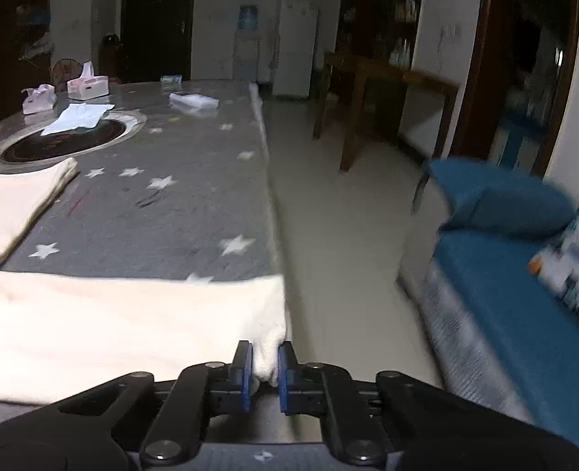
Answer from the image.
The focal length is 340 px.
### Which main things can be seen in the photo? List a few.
Cream fabric, dark tabletop, blue seat, patterned cushion, wooden furniture

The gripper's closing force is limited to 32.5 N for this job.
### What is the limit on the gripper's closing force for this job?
The closing force is limited to 32.5 N.

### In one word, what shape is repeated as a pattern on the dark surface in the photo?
Stars

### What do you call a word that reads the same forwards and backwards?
A palindrome

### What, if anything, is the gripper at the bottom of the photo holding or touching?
It is touching the end of a piece of cream fabric.

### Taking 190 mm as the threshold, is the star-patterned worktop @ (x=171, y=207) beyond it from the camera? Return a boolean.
True

